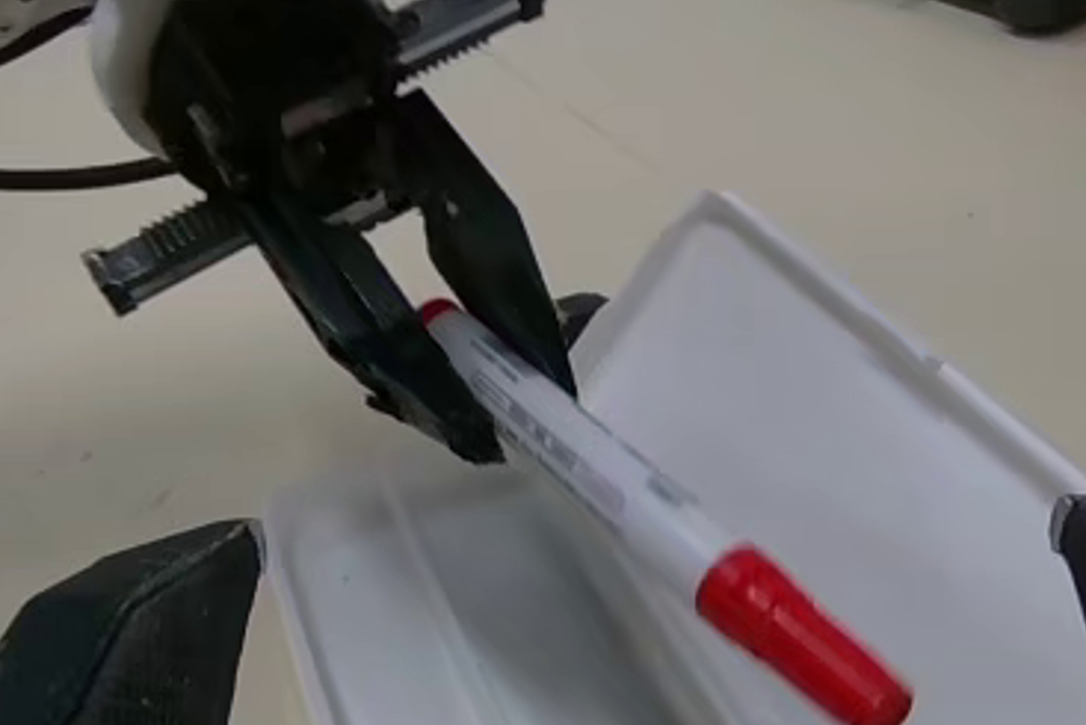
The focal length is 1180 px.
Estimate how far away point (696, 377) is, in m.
0.307
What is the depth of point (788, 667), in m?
0.176
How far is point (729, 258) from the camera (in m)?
0.315
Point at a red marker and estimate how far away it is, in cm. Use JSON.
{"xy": [726, 575], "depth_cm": 18.3}
